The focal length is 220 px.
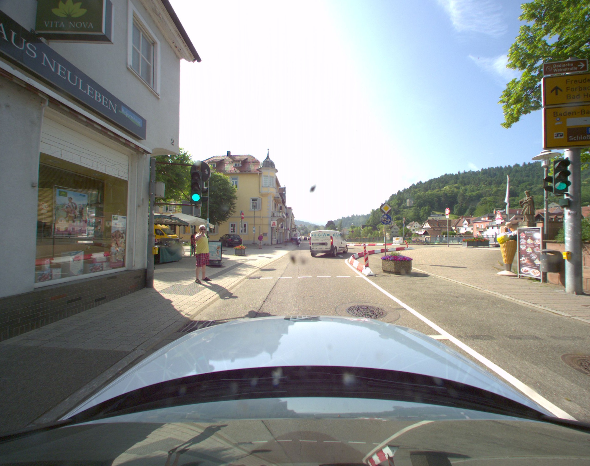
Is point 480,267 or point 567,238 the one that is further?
point 480,267

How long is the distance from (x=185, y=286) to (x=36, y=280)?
10.0ft

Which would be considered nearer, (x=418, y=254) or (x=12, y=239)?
(x=12, y=239)

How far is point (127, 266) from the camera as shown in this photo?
5447 millimetres

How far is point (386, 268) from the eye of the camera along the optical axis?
8.24 meters

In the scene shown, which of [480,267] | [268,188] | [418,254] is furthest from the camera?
[268,188]

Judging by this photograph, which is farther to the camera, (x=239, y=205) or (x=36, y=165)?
(x=239, y=205)

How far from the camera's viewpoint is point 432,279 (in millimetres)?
7410

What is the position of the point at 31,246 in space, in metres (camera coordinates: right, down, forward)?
(-4.08, 0.23, 3.37)

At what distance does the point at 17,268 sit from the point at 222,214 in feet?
80.6

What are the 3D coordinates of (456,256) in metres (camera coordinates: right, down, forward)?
(8.85, 1.39, 12.38)

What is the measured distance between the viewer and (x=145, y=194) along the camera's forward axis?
5822mm

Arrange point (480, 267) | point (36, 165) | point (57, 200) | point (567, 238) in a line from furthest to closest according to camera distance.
point (480, 267)
point (567, 238)
point (57, 200)
point (36, 165)

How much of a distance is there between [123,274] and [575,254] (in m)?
11.2

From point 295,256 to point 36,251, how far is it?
1334 cm

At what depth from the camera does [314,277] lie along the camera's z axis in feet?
25.3

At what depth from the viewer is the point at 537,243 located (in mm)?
6978

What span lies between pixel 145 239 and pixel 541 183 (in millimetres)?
11973

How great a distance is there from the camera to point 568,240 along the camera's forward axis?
575 centimetres

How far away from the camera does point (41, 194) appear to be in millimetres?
3516

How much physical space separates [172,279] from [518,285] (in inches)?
405

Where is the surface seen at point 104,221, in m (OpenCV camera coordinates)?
(-5.67, -0.28, 6.44)

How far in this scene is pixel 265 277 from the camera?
26.0 feet
